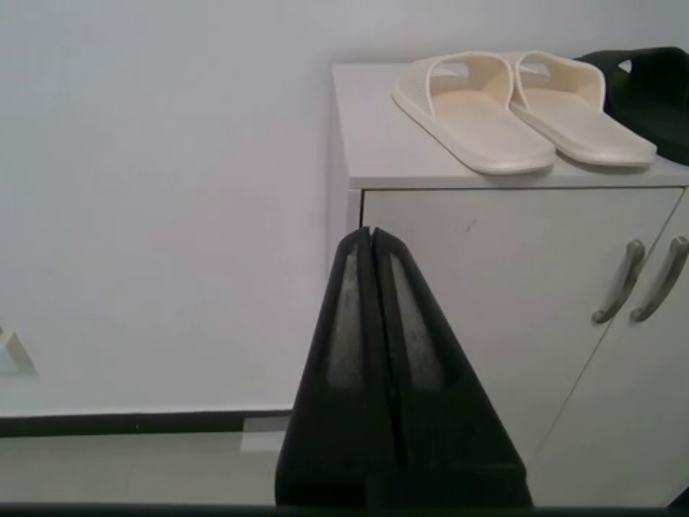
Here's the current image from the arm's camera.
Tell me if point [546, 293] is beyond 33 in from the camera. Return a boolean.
false

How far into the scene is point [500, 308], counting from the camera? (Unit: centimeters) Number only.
39.1

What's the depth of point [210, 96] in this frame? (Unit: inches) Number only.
20.6

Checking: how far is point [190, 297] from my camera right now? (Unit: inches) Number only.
27.3

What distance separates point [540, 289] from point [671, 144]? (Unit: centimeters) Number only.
14.0

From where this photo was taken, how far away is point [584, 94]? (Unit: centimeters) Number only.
39.2

